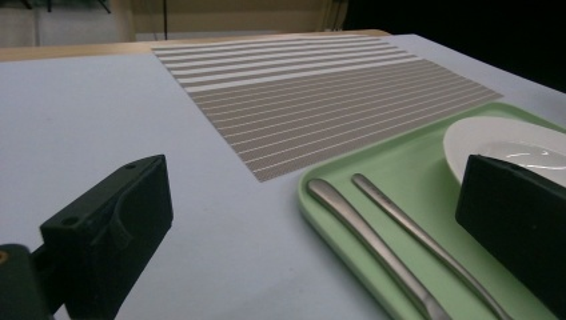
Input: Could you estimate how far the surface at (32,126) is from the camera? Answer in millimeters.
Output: approx. 238 millimeters
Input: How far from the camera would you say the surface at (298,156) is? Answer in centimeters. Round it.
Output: approx. 26 centimeters
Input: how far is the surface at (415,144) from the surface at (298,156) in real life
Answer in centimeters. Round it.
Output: approx. 13 centimeters
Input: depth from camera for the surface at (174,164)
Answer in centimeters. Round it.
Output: approx. 23 centimeters
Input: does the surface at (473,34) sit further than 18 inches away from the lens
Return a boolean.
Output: true
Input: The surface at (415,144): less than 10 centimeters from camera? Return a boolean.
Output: false
